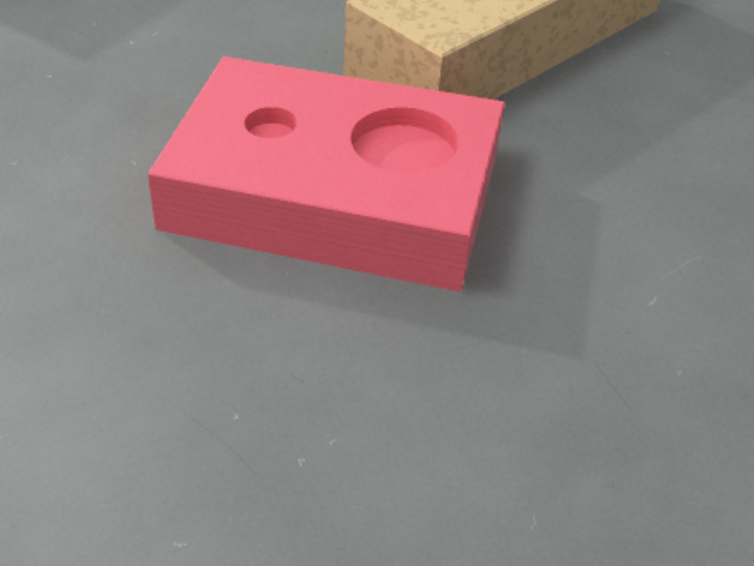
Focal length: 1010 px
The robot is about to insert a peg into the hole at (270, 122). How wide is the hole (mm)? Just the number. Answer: 15
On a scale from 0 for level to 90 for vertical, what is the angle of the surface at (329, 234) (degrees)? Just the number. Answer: 90
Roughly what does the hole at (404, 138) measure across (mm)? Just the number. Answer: 30
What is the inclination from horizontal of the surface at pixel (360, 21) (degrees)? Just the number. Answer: 89
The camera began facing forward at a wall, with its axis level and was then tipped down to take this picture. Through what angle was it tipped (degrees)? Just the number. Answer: 45
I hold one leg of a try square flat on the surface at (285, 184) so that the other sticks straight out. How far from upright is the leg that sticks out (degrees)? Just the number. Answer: 0
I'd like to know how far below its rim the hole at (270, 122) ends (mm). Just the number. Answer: 6
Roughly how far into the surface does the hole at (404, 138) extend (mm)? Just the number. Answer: 6
